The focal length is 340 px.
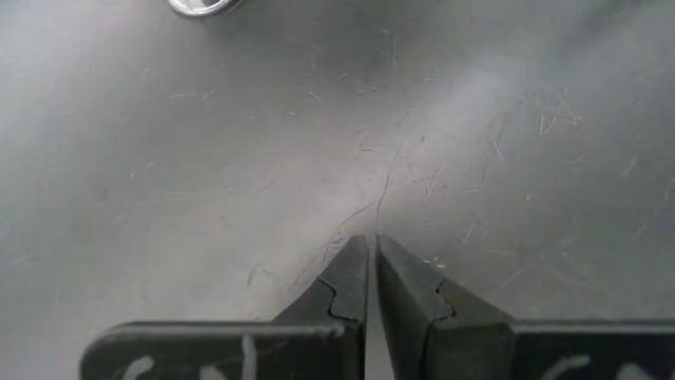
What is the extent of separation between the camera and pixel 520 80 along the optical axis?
0.702ft

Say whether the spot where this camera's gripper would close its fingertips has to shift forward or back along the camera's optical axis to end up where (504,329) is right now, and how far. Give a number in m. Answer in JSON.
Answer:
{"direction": "back", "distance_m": 0.072}

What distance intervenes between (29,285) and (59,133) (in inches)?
3.93

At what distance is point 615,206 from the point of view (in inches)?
7.87

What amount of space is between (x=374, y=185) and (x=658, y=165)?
0.170 meters

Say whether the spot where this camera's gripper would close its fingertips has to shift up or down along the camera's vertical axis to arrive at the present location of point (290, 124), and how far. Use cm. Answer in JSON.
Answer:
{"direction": "up", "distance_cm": 6.3}

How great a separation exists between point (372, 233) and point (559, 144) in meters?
0.127

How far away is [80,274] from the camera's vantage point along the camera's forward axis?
0.698 ft

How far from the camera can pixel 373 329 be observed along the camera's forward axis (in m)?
0.195

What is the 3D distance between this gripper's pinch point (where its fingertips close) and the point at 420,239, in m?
0.102

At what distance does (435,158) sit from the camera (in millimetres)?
210

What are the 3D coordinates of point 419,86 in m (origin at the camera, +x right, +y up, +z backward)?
(0.050, 0.068, -0.217)

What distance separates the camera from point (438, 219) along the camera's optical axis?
0.671 ft

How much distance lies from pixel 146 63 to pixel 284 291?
180 mm

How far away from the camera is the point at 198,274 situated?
208 mm

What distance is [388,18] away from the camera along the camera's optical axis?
22.5 centimetres

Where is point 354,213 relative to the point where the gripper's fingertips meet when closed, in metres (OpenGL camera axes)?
(-0.001, 0.006, -0.098)

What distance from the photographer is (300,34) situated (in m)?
0.227

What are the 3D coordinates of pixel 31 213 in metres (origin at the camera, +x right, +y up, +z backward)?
(-0.202, -0.014, -0.221)

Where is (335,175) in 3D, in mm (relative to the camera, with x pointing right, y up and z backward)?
(-3, 11, -212)

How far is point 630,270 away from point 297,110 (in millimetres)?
219

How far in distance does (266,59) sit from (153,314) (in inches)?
6.93
